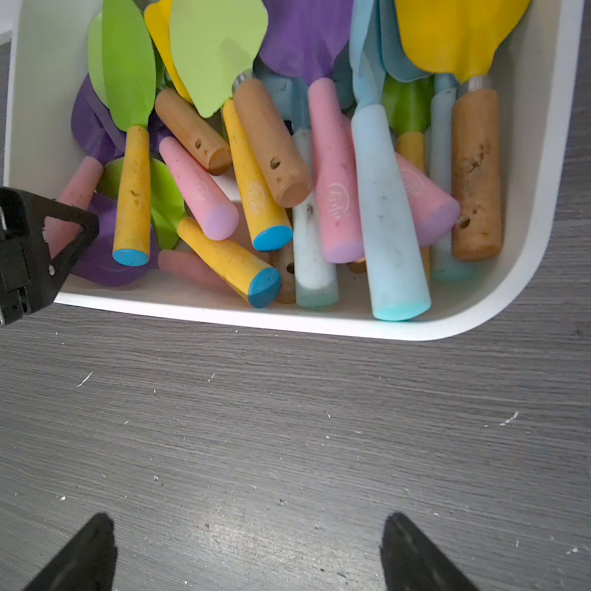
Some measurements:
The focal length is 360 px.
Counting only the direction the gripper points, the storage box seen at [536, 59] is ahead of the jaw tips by 13.1 cm.
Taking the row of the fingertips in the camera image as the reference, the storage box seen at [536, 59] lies above it.
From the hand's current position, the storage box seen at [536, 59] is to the right.
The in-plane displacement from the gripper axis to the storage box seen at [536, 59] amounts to 12.4 cm right and 11.5 cm up.
